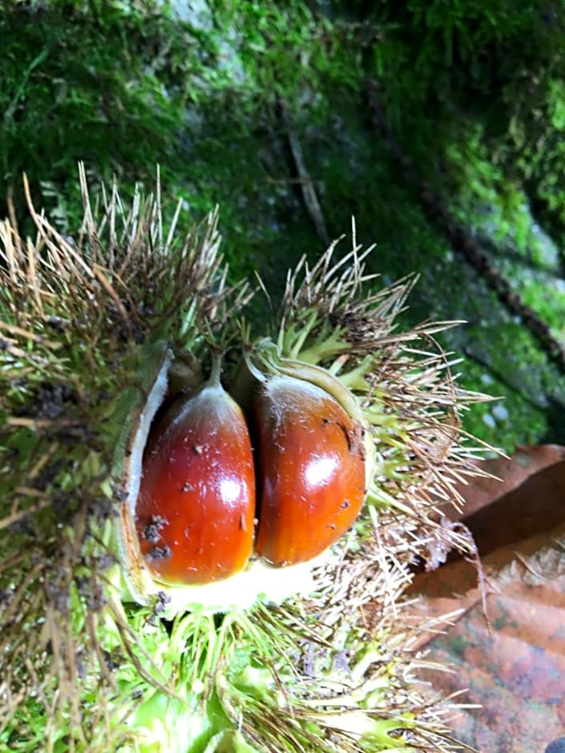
In real life, the orange-tinted chestnut at (x=198, y=491) is about three centimetres long.
